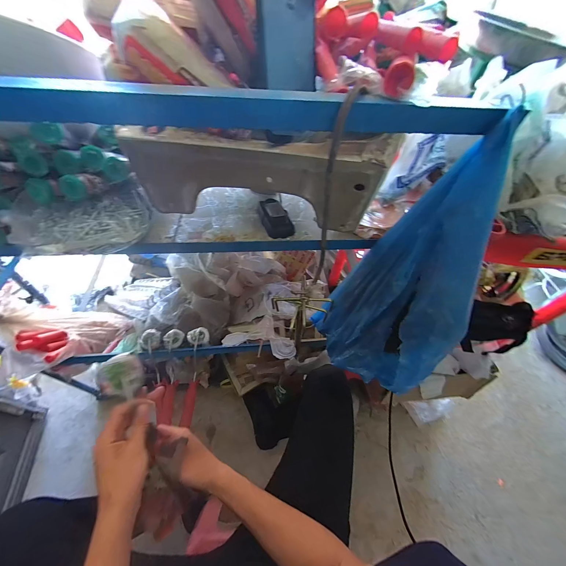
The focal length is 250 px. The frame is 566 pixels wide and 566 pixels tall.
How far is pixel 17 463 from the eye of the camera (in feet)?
2.797

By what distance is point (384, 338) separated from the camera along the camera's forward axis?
439 millimetres

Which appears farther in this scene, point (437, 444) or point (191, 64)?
point (437, 444)

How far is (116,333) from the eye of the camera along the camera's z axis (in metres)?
0.880

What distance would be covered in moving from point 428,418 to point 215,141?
1284mm

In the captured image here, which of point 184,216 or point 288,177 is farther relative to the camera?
point 184,216

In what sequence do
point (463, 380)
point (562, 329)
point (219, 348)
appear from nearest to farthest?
point (219, 348) → point (463, 380) → point (562, 329)

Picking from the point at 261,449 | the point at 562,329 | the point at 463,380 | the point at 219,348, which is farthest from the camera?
the point at 562,329

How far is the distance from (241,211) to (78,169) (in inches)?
10.13

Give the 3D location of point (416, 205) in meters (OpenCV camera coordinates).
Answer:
(0.196, -0.113, 0.363)

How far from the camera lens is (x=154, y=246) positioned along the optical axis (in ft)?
1.364

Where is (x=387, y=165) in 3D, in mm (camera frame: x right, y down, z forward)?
(132, -148, 312)

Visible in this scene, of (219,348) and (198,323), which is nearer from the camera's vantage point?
(219,348)

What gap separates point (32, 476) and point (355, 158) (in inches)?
56.86

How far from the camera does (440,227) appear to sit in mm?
332

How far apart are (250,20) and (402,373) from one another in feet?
1.661

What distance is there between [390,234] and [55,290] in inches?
60.32

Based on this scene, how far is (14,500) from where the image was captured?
0.838 meters

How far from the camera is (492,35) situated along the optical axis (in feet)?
1.361

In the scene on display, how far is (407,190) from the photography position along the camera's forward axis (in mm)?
485

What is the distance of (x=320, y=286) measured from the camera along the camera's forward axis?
1.066 metres

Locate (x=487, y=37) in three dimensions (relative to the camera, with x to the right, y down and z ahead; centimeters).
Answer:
(34.6, -41.4, 41.8)

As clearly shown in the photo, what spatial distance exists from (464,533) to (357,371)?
96.9cm
